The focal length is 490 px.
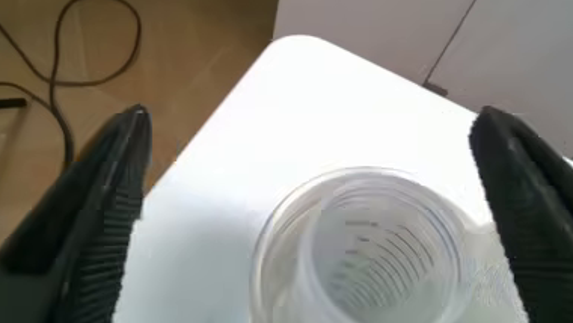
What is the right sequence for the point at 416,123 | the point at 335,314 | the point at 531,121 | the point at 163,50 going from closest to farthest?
the point at 335,314, the point at 416,123, the point at 531,121, the point at 163,50

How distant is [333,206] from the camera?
0.462ft

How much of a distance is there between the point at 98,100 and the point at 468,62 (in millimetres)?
879

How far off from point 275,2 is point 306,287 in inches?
54.99

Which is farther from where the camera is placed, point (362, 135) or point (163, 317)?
point (362, 135)

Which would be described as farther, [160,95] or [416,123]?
[160,95]

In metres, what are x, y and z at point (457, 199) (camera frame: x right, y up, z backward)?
(0.089, -0.020, -0.260)

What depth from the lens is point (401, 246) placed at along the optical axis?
0.15 m

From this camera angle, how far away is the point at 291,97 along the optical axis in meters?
0.28

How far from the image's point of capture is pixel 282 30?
3.692ft

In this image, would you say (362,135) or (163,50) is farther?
(163,50)

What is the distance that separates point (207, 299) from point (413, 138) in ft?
0.47

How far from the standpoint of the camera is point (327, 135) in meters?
0.27

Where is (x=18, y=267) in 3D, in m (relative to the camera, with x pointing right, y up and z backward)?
(-0.041, -0.016, -0.073)

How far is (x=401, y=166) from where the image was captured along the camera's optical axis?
26.7 cm

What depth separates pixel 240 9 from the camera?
55.10 inches

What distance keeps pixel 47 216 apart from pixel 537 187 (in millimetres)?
91

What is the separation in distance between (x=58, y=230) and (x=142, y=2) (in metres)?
1.42

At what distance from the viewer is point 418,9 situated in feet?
3.39

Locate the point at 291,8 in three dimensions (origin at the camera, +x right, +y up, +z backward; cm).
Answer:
(1.1, 34.1, -107.5)

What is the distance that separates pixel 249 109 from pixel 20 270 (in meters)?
0.20

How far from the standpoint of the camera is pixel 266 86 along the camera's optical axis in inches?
11.05

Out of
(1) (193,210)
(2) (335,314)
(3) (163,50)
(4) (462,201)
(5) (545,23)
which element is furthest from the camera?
(3) (163,50)
